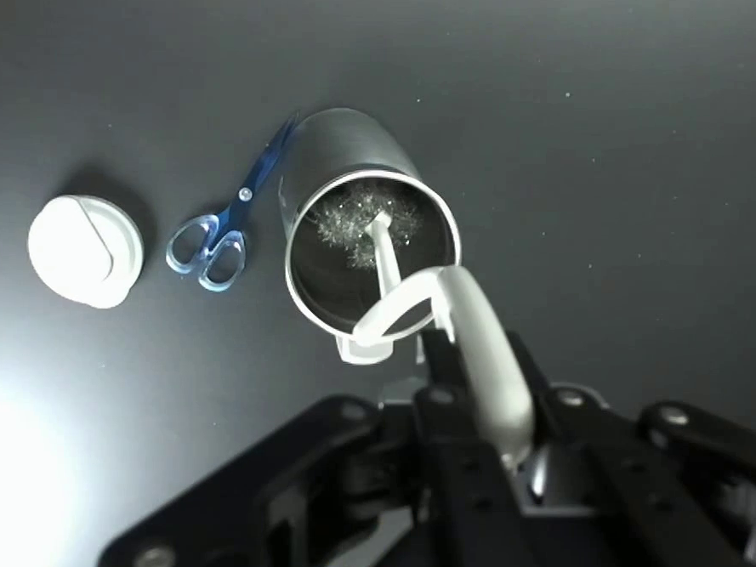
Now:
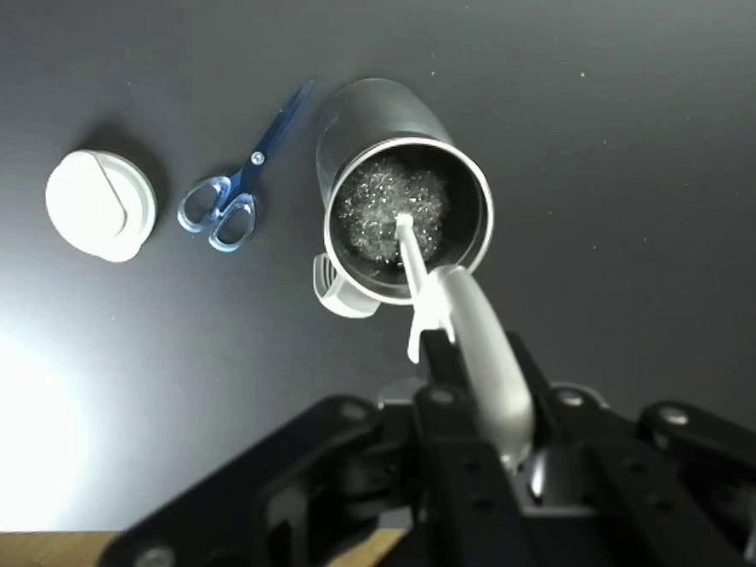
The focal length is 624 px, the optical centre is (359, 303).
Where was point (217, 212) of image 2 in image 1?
[206, 251]
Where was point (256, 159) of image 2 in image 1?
[244, 195]
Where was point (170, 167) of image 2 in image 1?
[156, 209]
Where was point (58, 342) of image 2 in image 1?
[46, 394]
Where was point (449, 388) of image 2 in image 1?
on the gripper
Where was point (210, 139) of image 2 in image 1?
[196, 179]
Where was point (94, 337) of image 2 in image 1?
[84, 386]
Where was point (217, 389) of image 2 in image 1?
[213, 433]
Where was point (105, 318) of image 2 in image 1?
[95, 366]
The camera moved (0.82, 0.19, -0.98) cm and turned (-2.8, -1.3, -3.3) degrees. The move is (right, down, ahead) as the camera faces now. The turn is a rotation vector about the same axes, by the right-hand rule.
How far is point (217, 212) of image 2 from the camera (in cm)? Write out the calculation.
Same point in image 1: (206, 251)
Lens distortion: small
Corrected for the turn = (206, 251) rotated by (2.8, 1.3, 3.3) degrees = (224, 212)
Shift in x = 224 - 217 = 7 px, too small to triangulate
Depth ~ 53.2 cm
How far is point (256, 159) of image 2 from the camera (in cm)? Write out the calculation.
Same point in image 1: (244, 195)
Lens distortion: small
Corrected for the turn = (244, 195) rotated by (2.8, 1.3, 3.3) degrees = (265, 158)
Shift in x = 265 - 256 = 9 px, too small to triangulate
Depth ~ 51.5 cm
